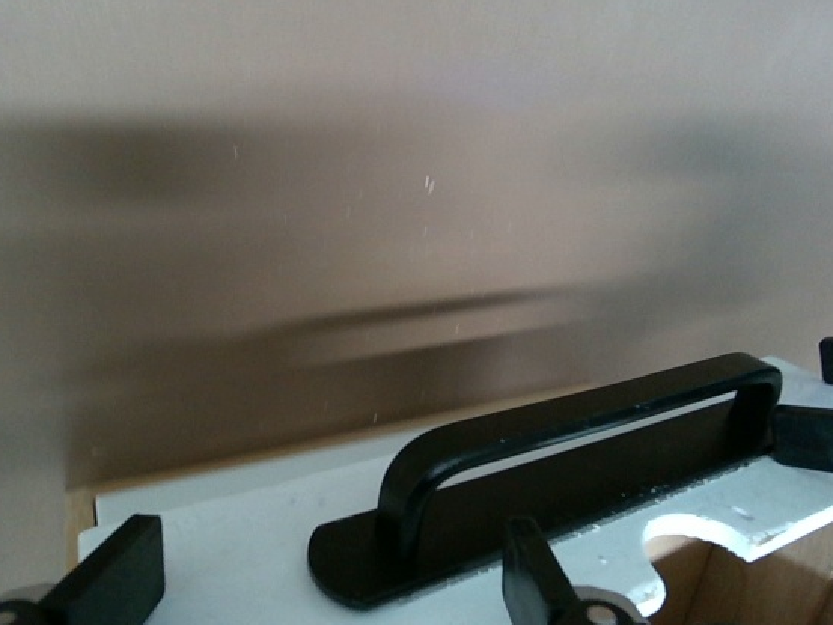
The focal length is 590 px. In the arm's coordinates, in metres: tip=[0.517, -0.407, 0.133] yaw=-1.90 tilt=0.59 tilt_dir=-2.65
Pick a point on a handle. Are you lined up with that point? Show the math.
Handle: at (576, 419)
Spot straight below the gripper: (216, 318)
Offset right in the image ≈ 0.083 m
Offset up in the image ≈ 0.010 m (measured in the arm's xy plane; from this camera angle, the point appears below the landing spot)
Image right, in the arm's axes = (cos(yaw), sin(yaw)) = (cos(-1.90), sin(-1.90)) = (-0.323, -0.946)
Image up, in the arm's axes = (-sin(yaw), cos(yaw)) = (0.946, -0.323)
Move = offset right × image right + offset up × image up = 0.083 × (-0.323, -0.946) + 0.010 × (0.946, -0.323) = (-0.017, -0.082) m
New position = tip + move = (0.517, -0.407) + (-0.017, -0.082) = (0.500, -0.489) m
Length of the move = √((-0.017)² + (-0.082)²) = 0.084 m
Lined up (within 0.02 m)? 0.084 ≥ 0.02, so no
